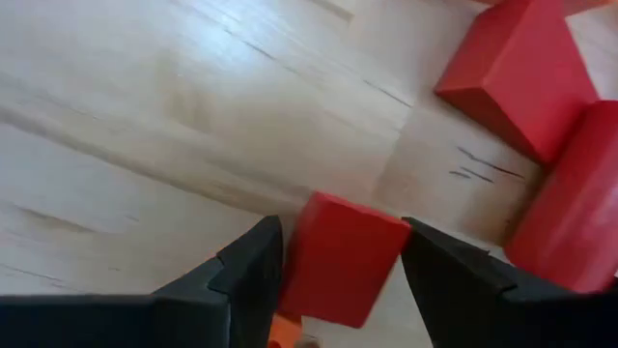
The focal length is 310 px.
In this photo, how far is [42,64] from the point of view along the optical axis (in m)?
0.090

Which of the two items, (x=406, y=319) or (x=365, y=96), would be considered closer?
(x=365, y=96)

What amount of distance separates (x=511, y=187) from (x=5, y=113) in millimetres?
167

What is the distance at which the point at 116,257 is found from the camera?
10.5 cm

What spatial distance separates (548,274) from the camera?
9.9cm

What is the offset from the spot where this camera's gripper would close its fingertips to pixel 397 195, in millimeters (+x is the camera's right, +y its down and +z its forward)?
(19, -11, 1)

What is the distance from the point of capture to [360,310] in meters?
0.094

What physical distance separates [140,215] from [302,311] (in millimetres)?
61

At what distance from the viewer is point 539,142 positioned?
9.9 cm

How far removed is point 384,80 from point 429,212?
0.161ft

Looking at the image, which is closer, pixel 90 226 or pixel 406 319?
pixel 90 226

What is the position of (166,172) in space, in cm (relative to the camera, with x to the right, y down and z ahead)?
(-4.7, -0.1, 10.1)

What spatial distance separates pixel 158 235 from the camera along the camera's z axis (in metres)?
0.105

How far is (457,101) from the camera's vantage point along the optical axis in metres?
0.100

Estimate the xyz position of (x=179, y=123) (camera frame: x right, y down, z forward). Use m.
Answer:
(-0.042, -0.016, 0.098)

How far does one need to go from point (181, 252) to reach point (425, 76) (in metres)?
0.101

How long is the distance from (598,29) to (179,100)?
0.458ft

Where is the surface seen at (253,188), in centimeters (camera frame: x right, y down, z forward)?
(-2.0, 0.4, 10.5)

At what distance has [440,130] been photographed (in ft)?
0.349

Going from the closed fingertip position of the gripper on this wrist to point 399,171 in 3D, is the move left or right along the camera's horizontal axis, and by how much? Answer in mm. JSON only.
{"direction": "right", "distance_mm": 19}

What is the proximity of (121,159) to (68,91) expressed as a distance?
0.080 feet

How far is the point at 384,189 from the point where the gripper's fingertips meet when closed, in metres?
0.020

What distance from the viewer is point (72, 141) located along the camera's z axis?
0.314 ft

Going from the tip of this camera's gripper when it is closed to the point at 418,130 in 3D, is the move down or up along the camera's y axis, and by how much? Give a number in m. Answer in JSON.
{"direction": "up", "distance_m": 0.034}
